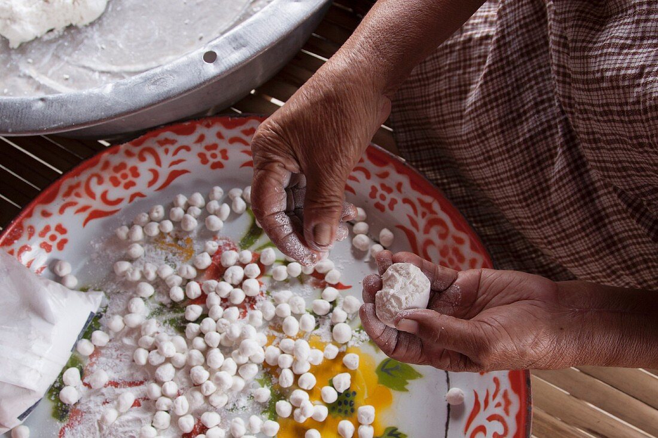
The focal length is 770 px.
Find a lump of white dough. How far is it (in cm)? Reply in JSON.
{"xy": [401, 291], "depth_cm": 49.9}
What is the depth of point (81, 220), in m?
0.618
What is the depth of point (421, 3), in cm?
47.4
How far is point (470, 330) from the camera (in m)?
0.455
